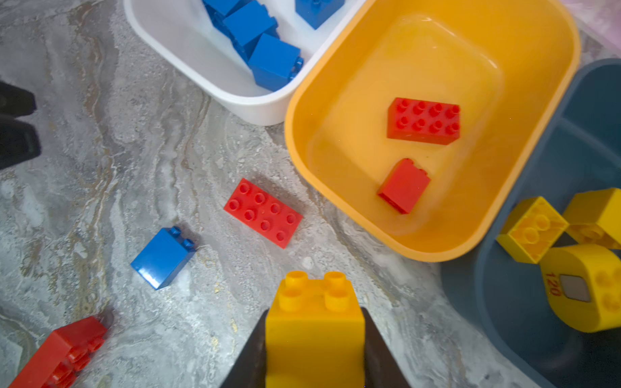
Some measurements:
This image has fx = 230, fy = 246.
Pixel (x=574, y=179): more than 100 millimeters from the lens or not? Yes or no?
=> Yes.
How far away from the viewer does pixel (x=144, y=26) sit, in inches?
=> Approximately 7.1 inches.
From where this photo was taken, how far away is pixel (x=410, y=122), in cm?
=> Roughly 21.3 centimeters.
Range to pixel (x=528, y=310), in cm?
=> 20.6 centimeters.
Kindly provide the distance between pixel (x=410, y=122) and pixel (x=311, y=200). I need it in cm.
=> I'd say 11.7 centimeters.
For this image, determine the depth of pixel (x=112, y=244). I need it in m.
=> Around 0.214 meters.
